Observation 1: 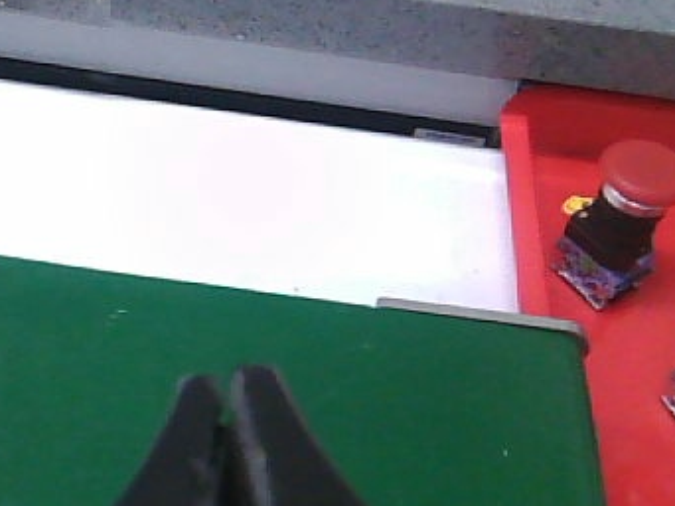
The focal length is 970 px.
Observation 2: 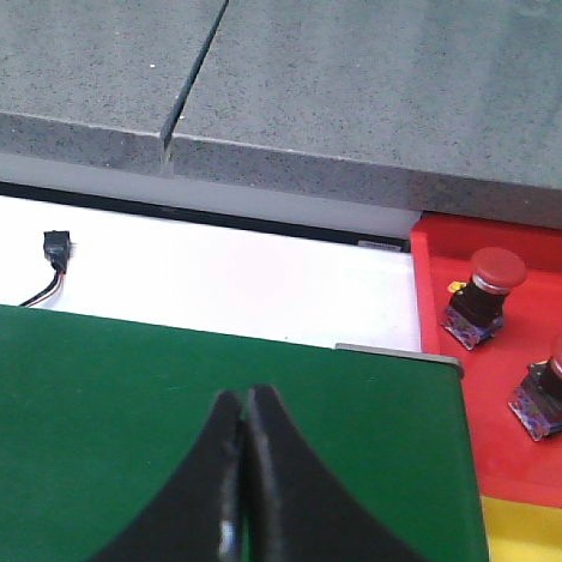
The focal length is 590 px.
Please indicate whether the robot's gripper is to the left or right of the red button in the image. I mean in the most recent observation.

Left

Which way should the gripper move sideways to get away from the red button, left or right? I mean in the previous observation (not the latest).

Left

